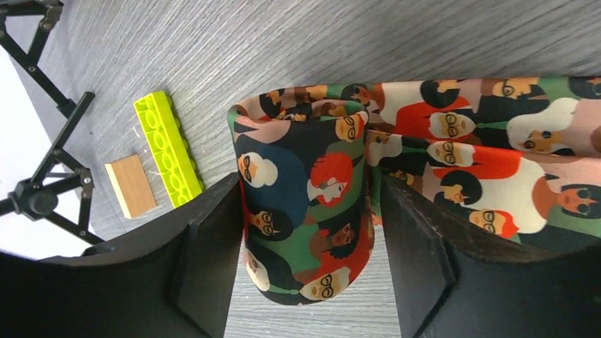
How long do you think the wooden block seen at (125, 170) is? Give it in mm.
Answer: 50 mm.
How far does the camera sit from the wooden block seen at (125, 170)? Give it in mm.
Answer: 313 mm.
